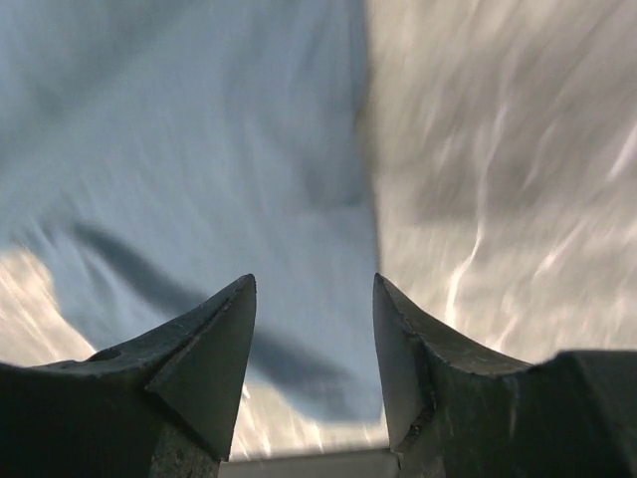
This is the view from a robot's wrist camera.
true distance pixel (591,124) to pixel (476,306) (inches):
3.5
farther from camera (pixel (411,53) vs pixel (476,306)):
pixel (476,306)
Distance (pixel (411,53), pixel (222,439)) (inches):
5.3
